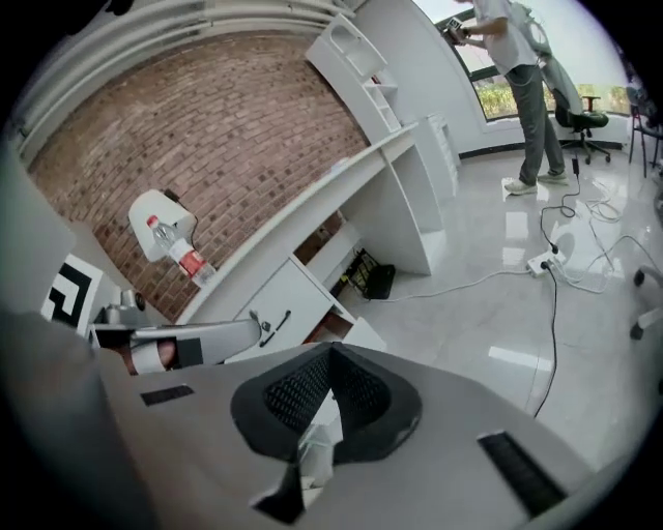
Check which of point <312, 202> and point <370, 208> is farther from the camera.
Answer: My answer is point <370, 208>.
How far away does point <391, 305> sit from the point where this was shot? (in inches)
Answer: The camera is 32.9 inches from point <391, 305>.
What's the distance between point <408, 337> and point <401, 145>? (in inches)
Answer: That's roughly 34.1 inches.
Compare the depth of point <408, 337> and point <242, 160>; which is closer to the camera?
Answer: Going with point <408, 337>.
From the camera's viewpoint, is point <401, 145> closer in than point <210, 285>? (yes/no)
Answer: no
